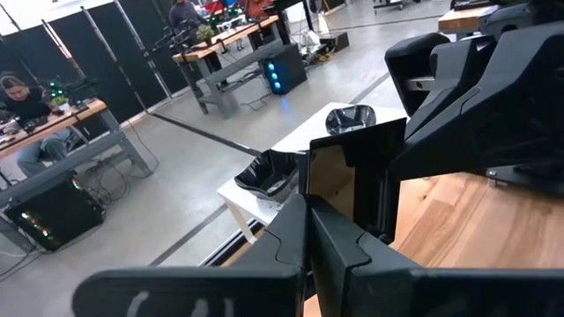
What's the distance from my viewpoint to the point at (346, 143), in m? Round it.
0.1 m
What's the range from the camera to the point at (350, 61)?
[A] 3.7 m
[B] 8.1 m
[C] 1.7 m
[A]
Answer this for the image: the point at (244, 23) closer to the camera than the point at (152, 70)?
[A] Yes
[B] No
[A]
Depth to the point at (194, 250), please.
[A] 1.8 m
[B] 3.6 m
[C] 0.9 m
[A]
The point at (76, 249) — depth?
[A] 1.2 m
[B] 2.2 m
[B]
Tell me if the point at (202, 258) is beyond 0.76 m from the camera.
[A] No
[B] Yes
[B]
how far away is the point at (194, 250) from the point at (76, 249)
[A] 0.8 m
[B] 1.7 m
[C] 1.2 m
[C]
